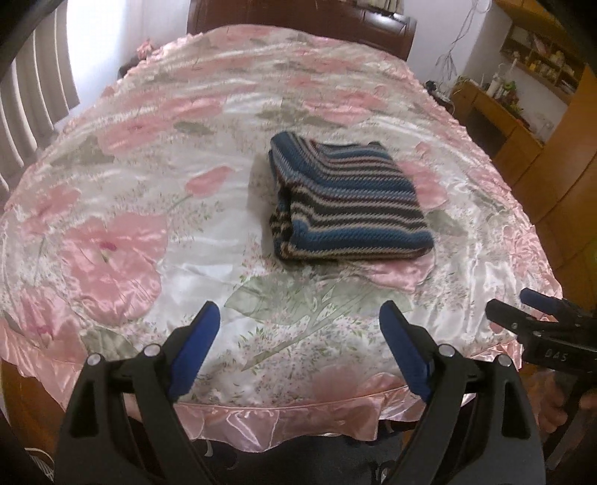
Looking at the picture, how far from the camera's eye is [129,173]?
332 millimetres

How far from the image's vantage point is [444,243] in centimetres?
37.4

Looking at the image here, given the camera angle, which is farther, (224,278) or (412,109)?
(412,109)

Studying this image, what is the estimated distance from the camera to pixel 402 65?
112.2 cm

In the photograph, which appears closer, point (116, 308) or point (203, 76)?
point (116, 308)

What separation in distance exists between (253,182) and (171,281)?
21.1 cm

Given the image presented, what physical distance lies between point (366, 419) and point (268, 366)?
0.502ft

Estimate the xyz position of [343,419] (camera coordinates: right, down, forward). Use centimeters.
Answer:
(5.8, 23.1, 23.4)

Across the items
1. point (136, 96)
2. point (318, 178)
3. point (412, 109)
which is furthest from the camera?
point (412, 109)

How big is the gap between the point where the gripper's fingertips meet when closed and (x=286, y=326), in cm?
14.5

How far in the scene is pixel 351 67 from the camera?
3.038ft

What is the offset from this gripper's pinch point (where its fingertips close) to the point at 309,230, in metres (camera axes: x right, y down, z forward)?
(0.012, -0.054, 0.152)

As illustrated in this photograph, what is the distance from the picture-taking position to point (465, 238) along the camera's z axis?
389 millimetres

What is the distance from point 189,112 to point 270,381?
0.63 m

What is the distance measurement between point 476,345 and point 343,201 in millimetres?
340

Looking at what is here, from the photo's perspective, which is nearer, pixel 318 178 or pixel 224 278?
pixel 224 278

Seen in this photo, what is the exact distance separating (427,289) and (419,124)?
0.67 meters

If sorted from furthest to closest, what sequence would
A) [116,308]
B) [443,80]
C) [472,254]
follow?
[443,80] → [472,254] → [116,308]

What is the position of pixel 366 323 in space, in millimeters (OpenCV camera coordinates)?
(87, 102, 278)

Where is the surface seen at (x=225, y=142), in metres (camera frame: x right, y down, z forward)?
(-0.158, -0.220, 0.436)

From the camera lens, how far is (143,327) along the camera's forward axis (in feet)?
0.72

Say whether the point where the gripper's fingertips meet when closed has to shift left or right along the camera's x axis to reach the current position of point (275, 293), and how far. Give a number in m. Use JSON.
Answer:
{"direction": "left", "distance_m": 0.029}

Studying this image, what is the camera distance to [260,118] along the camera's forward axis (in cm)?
52.4

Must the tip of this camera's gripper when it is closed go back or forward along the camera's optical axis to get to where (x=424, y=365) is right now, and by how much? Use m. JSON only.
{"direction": "back", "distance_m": 0.063}

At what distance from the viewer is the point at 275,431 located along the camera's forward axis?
0.707 ft

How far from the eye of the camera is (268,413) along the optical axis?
0.21m

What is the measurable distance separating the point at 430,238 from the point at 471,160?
0.58 meters
